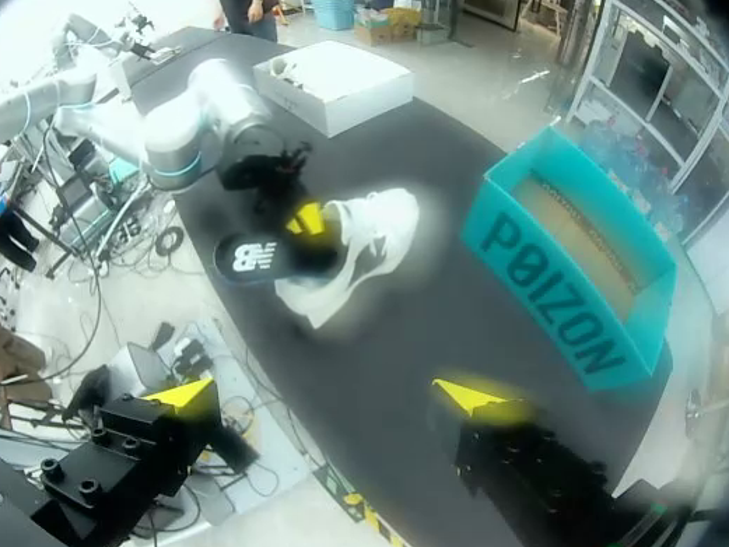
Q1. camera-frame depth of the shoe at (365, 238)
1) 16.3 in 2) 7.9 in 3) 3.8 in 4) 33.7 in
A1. 1) 16.3 in

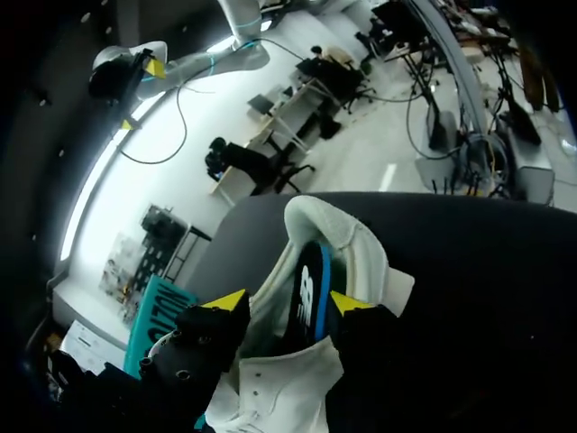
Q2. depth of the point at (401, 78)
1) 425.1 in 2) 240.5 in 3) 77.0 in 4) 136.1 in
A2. 3) 77.0 in

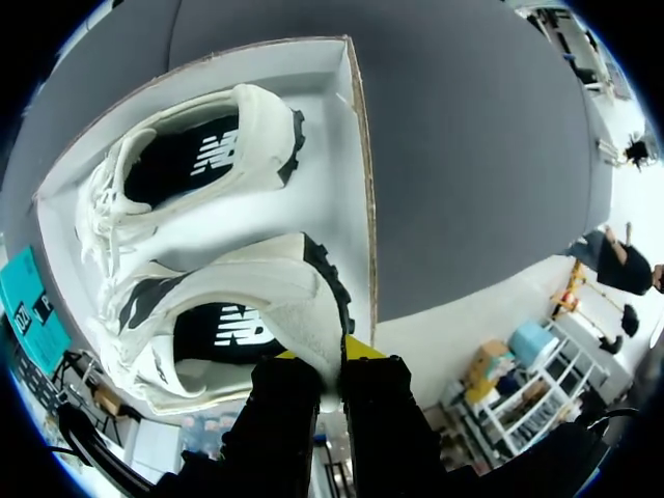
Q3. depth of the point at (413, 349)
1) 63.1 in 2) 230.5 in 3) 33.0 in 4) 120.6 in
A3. 1) 63.1 in

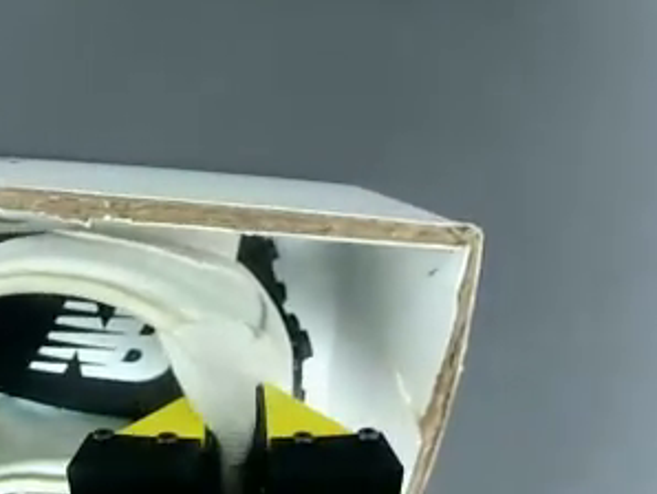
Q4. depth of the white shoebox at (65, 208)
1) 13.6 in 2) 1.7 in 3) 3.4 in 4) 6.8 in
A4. 3) 3.4 in

